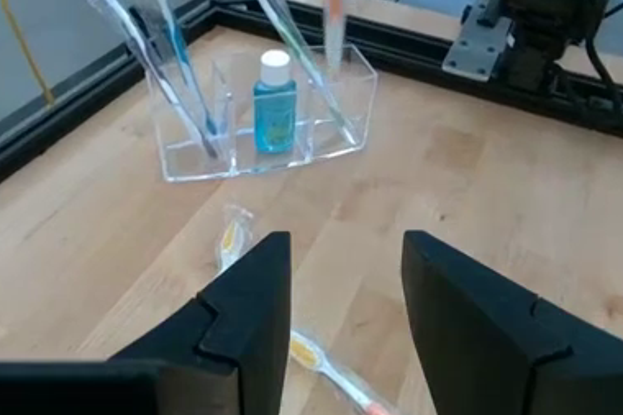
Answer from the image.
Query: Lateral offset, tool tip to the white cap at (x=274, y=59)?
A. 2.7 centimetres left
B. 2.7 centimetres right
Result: A.
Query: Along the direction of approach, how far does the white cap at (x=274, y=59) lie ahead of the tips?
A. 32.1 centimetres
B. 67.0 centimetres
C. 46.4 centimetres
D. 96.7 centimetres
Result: A.
